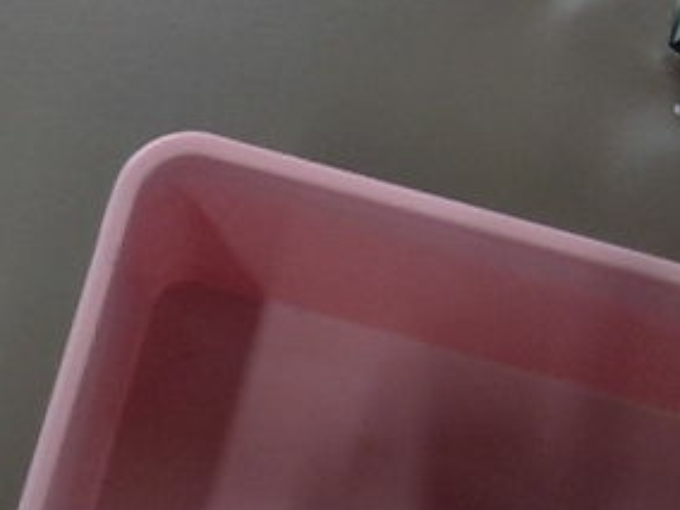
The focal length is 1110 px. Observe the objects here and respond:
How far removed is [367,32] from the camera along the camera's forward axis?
0.323 metres

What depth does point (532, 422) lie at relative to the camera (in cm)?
31.0

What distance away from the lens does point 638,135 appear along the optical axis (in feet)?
1.087

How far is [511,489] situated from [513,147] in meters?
0.096

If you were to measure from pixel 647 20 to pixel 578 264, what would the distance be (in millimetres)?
144

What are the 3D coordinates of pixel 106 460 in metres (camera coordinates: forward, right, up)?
(0.286, -0.061, -0.054)

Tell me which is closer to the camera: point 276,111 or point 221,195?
point 221,195

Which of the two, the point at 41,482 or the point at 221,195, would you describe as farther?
the point at 221,195

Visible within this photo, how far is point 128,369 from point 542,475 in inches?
4.55

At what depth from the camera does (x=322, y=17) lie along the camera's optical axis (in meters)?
0.321

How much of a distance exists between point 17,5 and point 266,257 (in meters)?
0.110

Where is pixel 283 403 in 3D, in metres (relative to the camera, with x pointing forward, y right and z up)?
(0.298, -0.015, -0.040)

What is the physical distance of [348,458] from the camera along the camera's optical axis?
0.299 m

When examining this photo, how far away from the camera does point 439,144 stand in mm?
321

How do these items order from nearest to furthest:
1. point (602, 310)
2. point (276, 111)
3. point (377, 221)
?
point (377, 221), point (602, 310), point (276, 111)

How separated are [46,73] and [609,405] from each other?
18.0 cm

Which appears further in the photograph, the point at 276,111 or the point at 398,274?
the point at 276,111

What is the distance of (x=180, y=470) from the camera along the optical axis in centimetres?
29.0

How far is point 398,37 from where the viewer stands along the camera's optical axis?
0.324 m

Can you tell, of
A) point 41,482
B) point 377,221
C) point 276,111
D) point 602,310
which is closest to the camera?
point 41,482

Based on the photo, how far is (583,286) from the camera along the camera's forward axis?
22.8cm

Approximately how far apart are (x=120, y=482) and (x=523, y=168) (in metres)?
0.142

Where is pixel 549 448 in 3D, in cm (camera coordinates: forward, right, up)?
(30.9, 5.6, -5.3)
